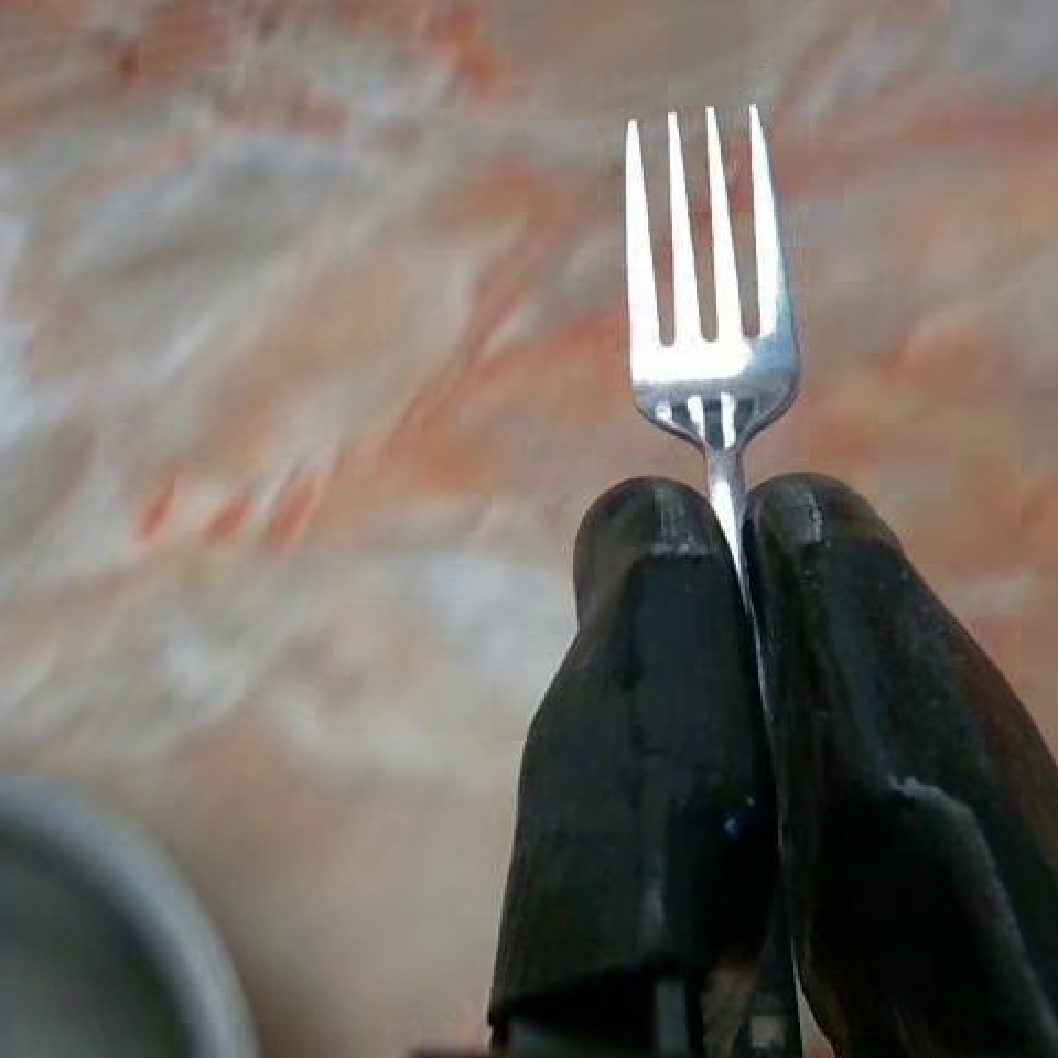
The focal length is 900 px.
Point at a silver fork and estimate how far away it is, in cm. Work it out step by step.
Pixel: (713, 391)
Edge pixels: (630, 348), (797, 341)
Span in pixels = sqrt((797 - 630)^2 + (348 - 341)^2) = 167 px
Actual span: about 2.2 cm
Depth = focal length * actual span / span in pixels = 900 * 2.2 / 167 = 11.9 cm
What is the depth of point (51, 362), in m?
0.317
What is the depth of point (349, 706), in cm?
21.3
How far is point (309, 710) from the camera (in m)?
0.214
